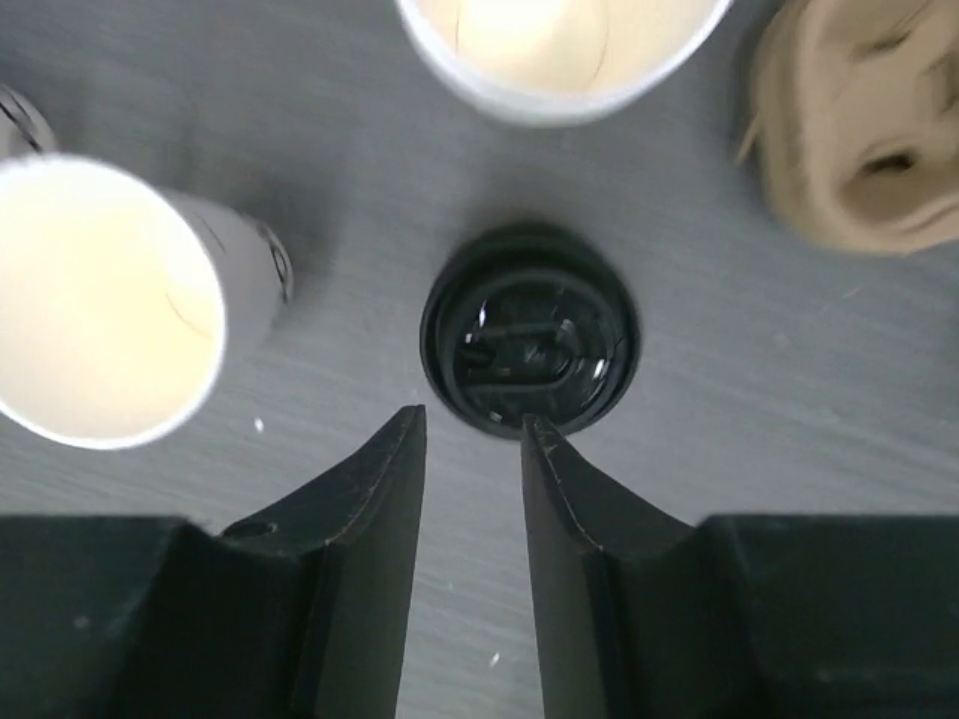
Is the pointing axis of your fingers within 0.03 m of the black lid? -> no
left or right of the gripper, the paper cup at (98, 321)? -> left
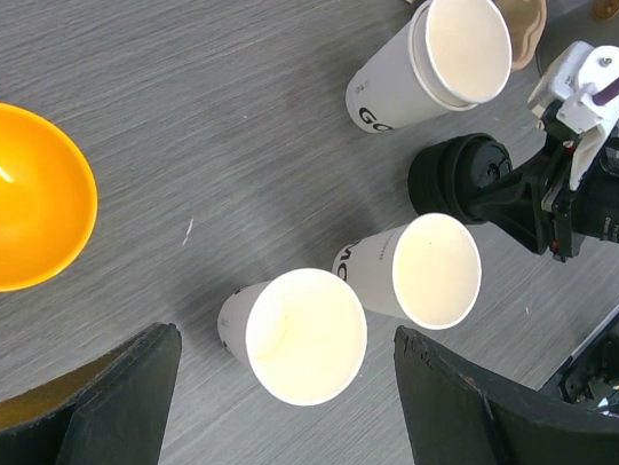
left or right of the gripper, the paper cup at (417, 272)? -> right
